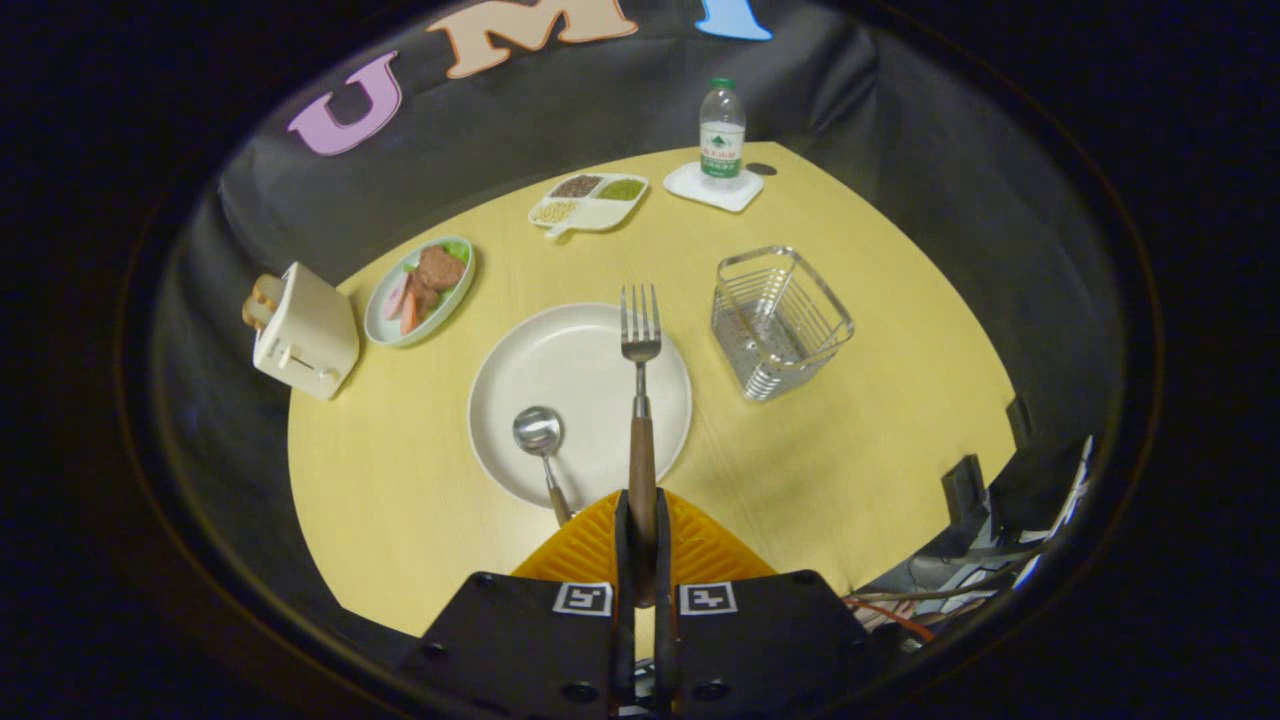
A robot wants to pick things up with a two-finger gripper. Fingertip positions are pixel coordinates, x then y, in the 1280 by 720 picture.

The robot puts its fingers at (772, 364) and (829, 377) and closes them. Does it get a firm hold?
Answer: No

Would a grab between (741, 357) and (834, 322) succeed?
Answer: Yes

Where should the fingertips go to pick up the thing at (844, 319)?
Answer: [[709, 302], [797, 273]]

